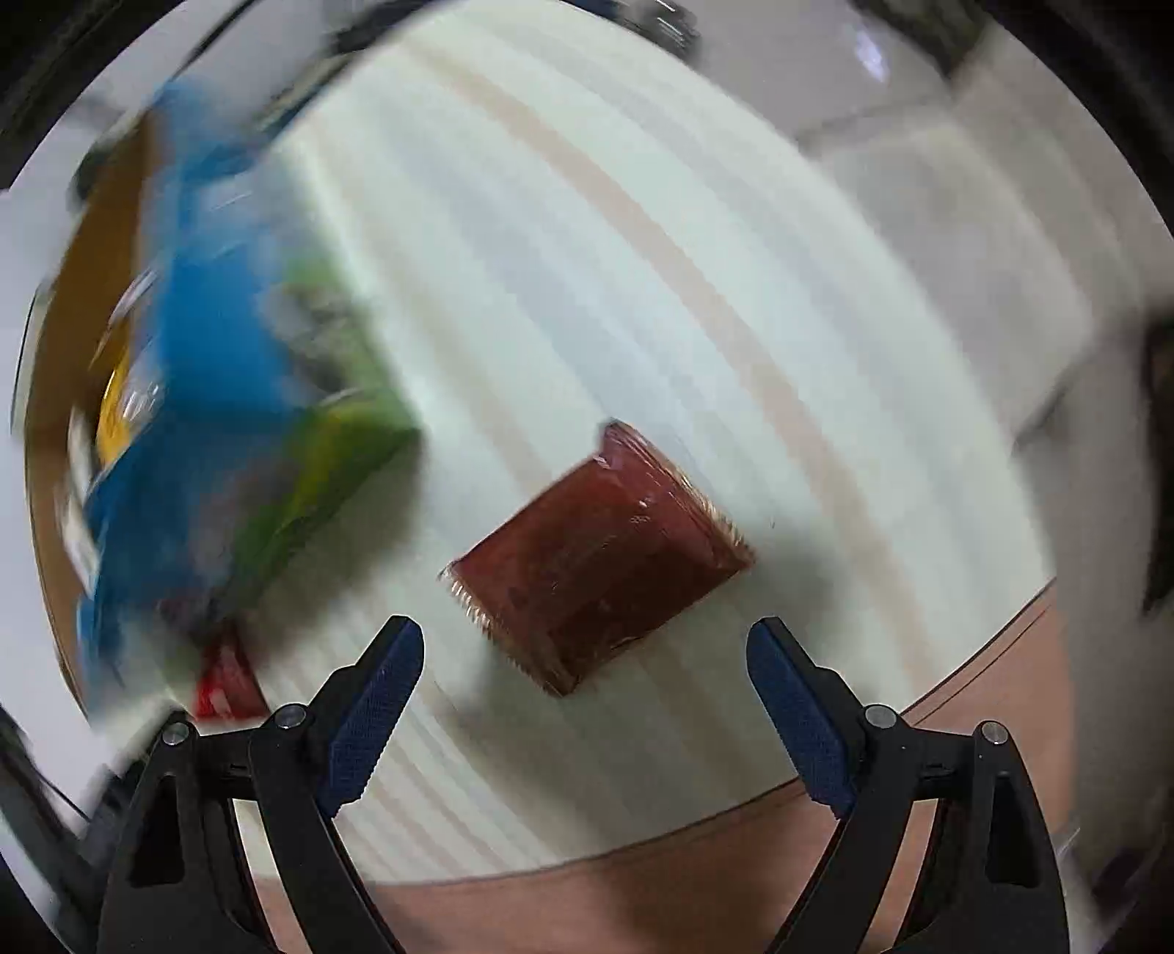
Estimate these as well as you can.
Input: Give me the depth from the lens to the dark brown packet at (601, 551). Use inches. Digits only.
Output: 5.9
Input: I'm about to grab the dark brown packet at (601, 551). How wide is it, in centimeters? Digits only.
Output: 6.1
